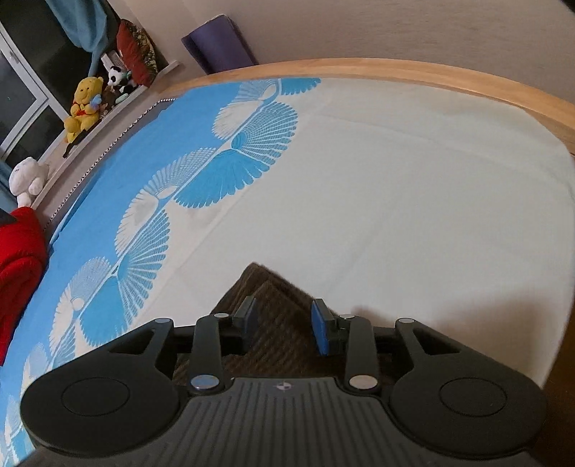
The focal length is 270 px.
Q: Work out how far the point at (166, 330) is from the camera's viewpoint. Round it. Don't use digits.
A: three inches
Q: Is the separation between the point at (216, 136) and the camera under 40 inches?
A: yes
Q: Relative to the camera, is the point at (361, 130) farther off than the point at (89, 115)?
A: no
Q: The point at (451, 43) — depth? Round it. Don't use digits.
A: nineteen inches
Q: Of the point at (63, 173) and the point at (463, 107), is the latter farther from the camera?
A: no
